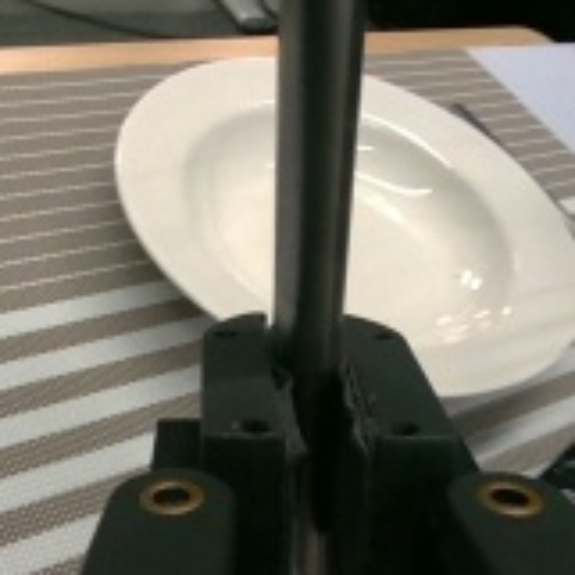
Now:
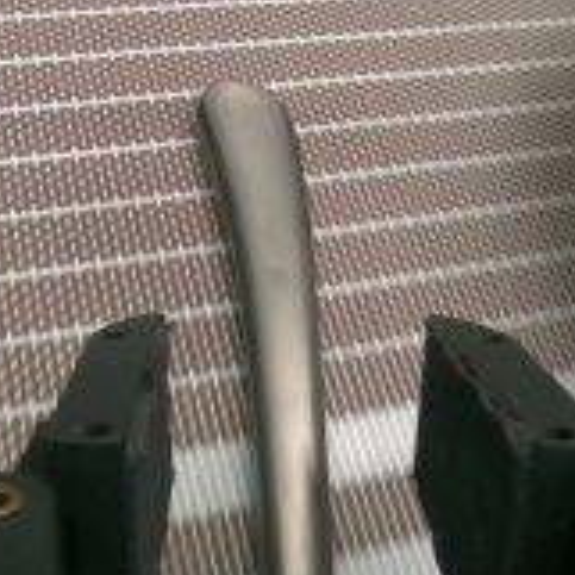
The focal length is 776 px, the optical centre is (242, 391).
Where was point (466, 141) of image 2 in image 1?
[79, 199]
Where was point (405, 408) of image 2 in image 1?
[47, 306]
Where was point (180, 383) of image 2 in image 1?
out of view
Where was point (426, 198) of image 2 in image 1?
[58, 224]
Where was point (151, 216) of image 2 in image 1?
out of view
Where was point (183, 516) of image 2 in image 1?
out of view
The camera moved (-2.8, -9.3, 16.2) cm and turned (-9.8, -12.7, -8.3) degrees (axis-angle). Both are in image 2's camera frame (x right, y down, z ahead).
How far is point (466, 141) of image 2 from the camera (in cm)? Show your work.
Same point in image 1: (79, 199)
Lens distortion: small
With the camera's turn undone = (79, 199) rotated by (9.8, 12.7, 8.3) degrees = (289, 45)
Shift in x = 289 − 466 = -177 px
Pixels from centre = 289 − 242 = 47 px
Depth = (focal length × move right − pixels from centre × move ahead) ÷ shift = (776 × (-2.8) − 47 × 16.2) ÷ (-177) = (-2172.8 − 761.4) ÷ (-177) = -2934.2 ÷ (-177) = 16.6 cm
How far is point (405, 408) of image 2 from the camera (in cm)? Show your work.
Same point in image 1: (47, 306)
Lens distortion: small
With the camera's turn undone = (47, 306) rotated by (9.8, 12.7, 8.3) degrees = (243, 157)
Shift in y = 157 − 408 = -251 px
Pixels from centre = 157 − 391 = -234 px
Depth = (focal length × move down − pixels from centre × move ahead) ÷ shift = (776 × (-9.3) − (-234) × 16.2) ÷ (-251) = (-7216.8 − (-3790.8)) ÷ (-251) = -3426 ÷ (-251) = 13.6 cm
